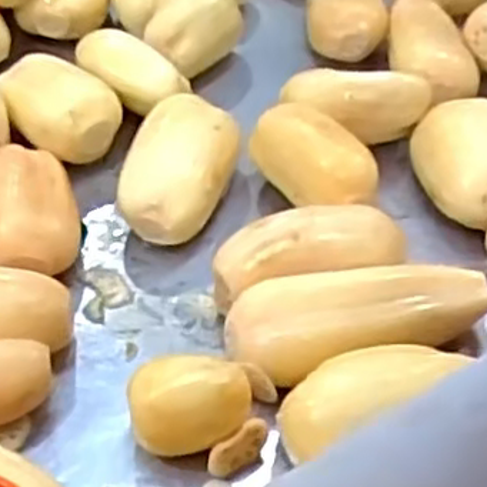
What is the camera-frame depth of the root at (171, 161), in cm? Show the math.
Edge pixels: (210, 103), (142, 239)
Real size across the view ≈ 12.6 cm
Size in pixels = √((210 − 142)² + (239 − 103)²) = 152 px
Focal length ≈ 920 px
Depth = focal length × real size / size in pixels = 920 × 12.6 / 152 = 76.3 cm
